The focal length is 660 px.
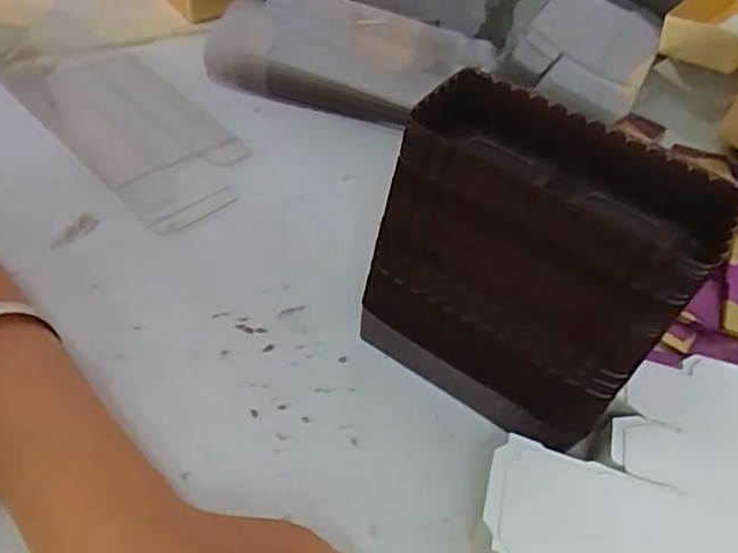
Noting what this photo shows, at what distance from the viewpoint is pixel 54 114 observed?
1.328 ft

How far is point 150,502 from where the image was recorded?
8.85 inches

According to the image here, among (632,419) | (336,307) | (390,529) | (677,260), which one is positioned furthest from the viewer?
(336,307)

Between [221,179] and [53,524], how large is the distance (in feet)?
0.745

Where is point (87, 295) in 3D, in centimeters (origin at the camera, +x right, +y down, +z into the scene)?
(-14.1, 0.9, 32.3)

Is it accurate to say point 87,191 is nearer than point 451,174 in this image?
No

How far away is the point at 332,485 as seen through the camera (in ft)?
0.910

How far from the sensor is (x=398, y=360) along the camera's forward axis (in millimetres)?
327

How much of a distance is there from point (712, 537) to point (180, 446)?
0.215m

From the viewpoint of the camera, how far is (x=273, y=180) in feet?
1.297

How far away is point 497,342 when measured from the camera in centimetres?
27.6

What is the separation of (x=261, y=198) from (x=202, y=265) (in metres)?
0.059

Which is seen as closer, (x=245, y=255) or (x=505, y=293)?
(x=505, y=293)

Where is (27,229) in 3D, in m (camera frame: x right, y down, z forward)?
(-0.183, -0.025, 0.343)

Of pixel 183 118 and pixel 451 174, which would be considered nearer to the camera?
pixel 451 174

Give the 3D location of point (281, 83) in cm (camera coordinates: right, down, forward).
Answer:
(-5.9, -13.0, 44.1)

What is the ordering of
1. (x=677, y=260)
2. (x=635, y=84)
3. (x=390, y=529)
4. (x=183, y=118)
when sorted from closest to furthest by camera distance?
(x=677, y=260)
(x=390, y=529)
(x=183, y=118)
(x=635, y=84)

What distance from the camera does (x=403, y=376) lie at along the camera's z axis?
1.060ft

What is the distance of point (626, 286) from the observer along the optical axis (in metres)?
0.230

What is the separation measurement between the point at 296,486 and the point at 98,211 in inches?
7.48

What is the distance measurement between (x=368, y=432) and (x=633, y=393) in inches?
4.70

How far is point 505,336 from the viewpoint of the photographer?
0.890 ft

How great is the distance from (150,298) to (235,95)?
7.13 inches
